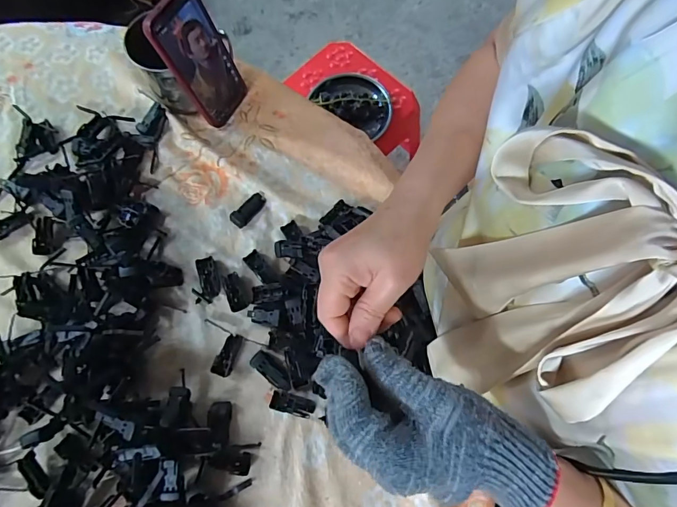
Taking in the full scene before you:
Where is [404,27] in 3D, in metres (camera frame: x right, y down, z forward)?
(0.265, -0.894, 1.655)

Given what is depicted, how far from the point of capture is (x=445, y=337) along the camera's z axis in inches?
14.72

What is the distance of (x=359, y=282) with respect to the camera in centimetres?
27.6

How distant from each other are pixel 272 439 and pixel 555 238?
0.38 meters

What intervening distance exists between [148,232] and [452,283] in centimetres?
38.8

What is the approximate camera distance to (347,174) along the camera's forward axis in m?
0.56

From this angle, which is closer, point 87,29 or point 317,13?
point 87,29

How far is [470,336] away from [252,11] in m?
1.79

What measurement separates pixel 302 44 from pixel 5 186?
1355 millimetres

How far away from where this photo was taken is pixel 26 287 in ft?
1.65

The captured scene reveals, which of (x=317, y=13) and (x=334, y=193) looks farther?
(x=317, y=13)

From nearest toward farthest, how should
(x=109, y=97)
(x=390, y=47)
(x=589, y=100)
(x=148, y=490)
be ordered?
(x=589, y=100) → (x=148, y=490) → (x=109, y=97) → (x=390, y=47)

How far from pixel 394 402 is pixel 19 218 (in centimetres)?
53.8

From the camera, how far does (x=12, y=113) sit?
23.73 inches

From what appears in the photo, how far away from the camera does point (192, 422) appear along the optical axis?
468 millimetres

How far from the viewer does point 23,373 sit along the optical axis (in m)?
0.50

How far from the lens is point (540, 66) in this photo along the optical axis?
0.25 metres

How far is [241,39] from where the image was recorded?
165.7 cm

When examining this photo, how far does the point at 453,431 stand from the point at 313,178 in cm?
39.1

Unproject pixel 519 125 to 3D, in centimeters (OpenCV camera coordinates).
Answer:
(12.5, -8.8, 28.7)

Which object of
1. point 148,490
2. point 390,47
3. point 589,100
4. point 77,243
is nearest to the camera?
point 589,100

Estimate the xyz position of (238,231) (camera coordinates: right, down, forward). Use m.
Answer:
(-0.125, -0.028, 0.537)

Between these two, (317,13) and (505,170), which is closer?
(505,170)
